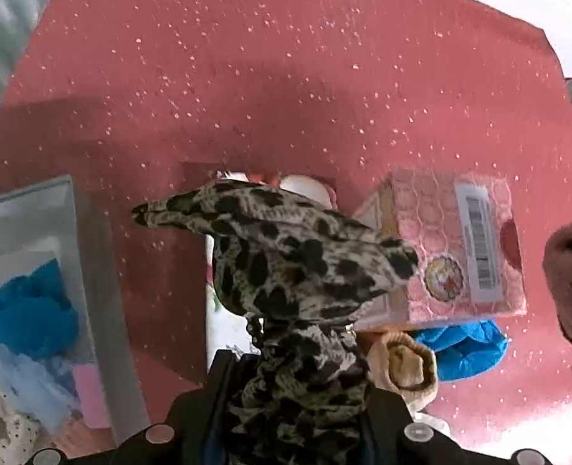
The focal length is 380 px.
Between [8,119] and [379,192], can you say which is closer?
[379,192]

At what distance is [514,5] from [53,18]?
1874mm

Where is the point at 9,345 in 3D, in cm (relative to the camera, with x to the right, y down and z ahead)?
(-19.2, 7.3, 20.7)

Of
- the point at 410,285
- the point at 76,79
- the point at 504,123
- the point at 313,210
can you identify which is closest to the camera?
the point at 313,210

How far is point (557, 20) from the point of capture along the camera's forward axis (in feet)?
4.64

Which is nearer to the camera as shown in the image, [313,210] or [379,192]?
[313,210]

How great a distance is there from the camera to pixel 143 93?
33.7 cm

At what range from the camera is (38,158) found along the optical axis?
30.3 centimetres

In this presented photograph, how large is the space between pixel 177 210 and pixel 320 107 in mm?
297

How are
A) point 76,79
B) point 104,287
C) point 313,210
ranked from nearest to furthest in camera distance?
point 313,210, point 104,287, point 76,79

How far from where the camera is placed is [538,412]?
12.04 inches

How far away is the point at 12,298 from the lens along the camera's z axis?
0.720 feet

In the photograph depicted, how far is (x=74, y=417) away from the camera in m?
0.21

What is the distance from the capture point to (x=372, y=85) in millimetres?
378

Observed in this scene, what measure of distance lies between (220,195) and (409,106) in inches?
13.67

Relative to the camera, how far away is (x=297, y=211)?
88 mm

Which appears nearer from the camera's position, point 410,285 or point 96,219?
point 410,285

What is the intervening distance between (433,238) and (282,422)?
120 mm

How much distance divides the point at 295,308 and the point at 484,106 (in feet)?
1.41

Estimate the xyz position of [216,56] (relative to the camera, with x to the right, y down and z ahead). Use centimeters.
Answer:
(-7.0, -18.1, 36.0)

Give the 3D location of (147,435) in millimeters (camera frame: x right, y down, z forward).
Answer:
(-31, 44, 72)

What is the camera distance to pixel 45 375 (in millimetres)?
221

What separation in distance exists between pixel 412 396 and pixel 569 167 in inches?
15.49
